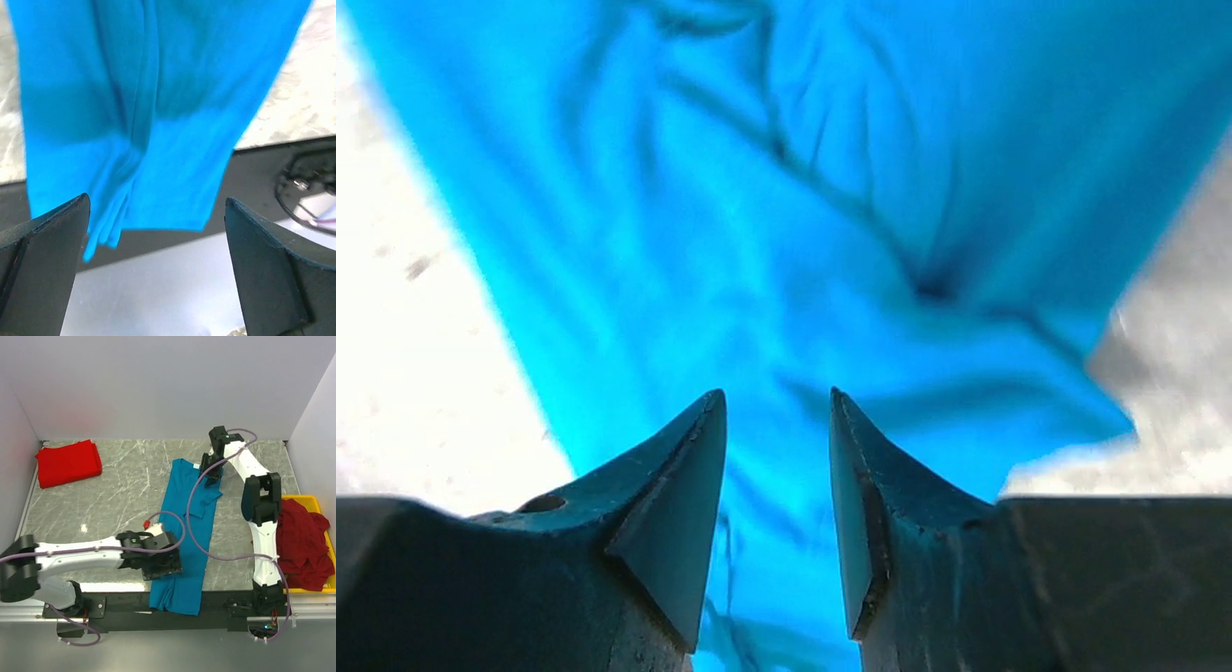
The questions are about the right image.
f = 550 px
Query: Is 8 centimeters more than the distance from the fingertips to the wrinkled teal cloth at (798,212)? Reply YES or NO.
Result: YES
